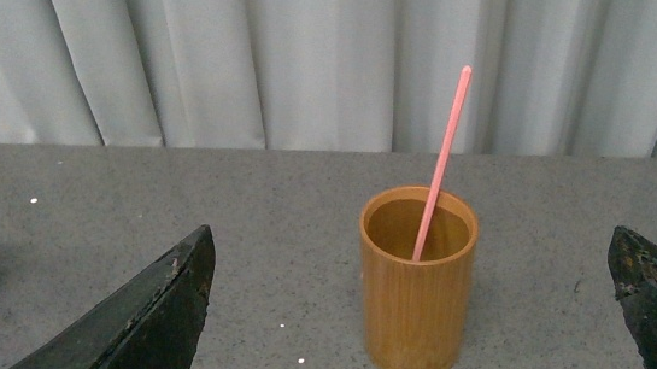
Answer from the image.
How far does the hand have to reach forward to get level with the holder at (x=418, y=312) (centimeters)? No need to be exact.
approx. 15 cm
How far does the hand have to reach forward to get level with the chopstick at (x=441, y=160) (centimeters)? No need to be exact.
approx. 22 cm
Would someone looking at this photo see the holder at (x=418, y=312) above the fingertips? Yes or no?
no
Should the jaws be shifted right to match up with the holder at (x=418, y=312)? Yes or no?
yes
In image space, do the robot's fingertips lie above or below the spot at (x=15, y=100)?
below
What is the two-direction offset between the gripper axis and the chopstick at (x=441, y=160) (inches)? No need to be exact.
right: 2 in, down: 5 in
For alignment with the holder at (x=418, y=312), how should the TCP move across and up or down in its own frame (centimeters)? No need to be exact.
right: 3 cm, down: 20 cm
